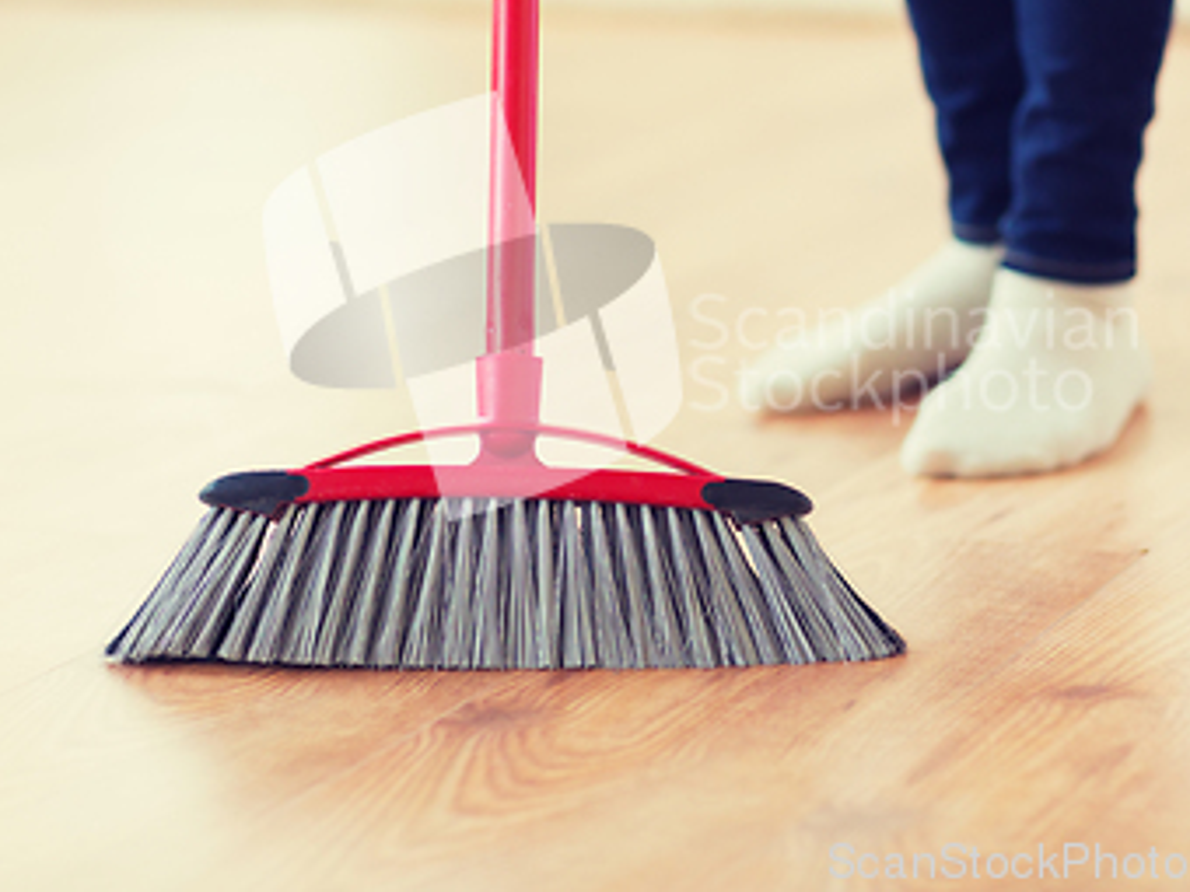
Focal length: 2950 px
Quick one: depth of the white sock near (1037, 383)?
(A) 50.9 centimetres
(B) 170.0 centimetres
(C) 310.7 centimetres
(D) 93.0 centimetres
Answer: B
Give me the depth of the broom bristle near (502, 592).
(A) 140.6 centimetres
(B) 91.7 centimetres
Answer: A
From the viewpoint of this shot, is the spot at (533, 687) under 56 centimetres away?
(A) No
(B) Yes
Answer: A
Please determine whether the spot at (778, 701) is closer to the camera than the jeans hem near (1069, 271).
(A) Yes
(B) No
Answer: A
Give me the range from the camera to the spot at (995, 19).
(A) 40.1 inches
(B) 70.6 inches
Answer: B
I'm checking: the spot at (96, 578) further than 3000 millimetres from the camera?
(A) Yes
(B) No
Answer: B
